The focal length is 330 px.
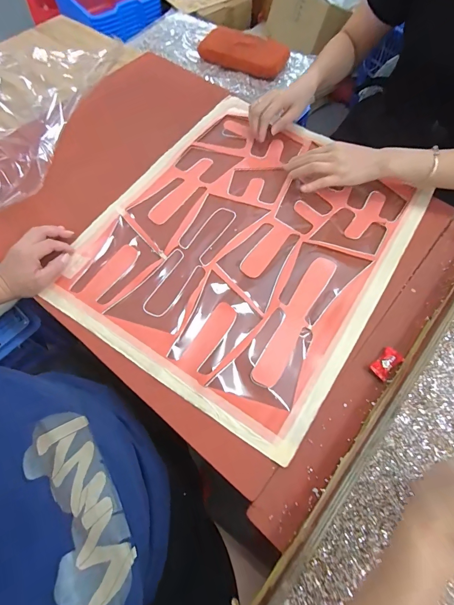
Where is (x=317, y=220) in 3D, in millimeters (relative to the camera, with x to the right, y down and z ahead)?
(161, -145, 584)

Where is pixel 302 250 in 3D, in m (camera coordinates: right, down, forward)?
(0.126, -0.088, 0.552)

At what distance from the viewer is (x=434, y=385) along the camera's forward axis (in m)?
0.438

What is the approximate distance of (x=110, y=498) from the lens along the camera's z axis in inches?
11.84

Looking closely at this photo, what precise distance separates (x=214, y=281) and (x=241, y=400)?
0.189 meters

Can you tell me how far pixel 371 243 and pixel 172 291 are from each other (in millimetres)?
343

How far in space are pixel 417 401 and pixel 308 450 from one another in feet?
0.515

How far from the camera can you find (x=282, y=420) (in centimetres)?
43.5

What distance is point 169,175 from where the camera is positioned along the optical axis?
63.0cm

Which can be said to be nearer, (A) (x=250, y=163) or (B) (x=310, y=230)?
(B) (x=310, y=230)

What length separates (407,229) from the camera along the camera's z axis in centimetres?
56.5

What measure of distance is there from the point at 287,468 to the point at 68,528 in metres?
0.260

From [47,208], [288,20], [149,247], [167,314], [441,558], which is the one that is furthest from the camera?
[288,20]

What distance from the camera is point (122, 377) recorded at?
1.535 feet

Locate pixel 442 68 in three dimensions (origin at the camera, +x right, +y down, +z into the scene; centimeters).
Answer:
(41.4, -44.9, 63.2)

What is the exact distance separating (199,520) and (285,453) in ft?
0.684

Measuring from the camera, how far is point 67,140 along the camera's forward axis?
0.664 meters

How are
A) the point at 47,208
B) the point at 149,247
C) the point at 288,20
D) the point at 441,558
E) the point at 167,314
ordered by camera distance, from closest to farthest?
the point at 441,558, the point at 167,314, the point at 149,247, the point at 47,208, the point at 288,20

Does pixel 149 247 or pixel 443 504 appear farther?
pixel 149 247

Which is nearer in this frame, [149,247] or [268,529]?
[268,529]

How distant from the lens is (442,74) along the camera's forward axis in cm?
63.8

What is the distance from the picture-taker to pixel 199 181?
0.623m

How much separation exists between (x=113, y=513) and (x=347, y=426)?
11.70 inches
